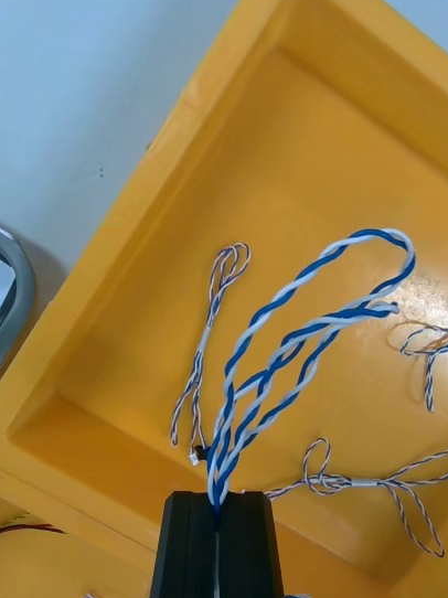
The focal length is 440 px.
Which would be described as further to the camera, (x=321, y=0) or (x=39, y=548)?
(x=39, y=548)

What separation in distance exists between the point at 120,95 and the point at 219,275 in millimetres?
128

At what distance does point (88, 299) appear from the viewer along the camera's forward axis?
22.1 cm

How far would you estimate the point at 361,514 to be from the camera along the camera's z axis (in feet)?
1.07

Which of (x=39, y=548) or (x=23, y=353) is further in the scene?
(x=39, y=548)

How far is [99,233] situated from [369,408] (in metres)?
0.22

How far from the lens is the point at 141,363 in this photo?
0.968 feet

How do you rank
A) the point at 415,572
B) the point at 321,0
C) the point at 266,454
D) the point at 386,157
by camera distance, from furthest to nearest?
the point at 415,572
the point at 266,454
the point at 386,157
the point at 321,0

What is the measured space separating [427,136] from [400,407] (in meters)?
0.18

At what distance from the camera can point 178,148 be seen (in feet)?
0.69

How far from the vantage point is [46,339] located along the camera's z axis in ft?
0.73

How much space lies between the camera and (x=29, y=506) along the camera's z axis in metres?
0.24

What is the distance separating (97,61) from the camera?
263 millimetres

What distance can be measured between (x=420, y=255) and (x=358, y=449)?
0.14 m

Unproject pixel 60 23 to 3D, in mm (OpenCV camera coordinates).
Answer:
(-99, -167, 257)

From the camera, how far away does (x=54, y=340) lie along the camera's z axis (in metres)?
0.22

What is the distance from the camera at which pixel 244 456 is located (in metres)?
0.31

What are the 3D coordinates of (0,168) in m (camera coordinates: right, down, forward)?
(-0.141, -0.083, 0.270)

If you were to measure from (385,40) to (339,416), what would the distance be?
23.3 centimetres

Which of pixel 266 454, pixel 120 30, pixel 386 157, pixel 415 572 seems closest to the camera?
pixel 120 30

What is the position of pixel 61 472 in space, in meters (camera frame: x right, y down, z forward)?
(-0.090, 0.096, 0.238)

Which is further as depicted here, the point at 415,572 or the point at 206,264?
the point at 415,572

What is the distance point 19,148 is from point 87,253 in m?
0.11
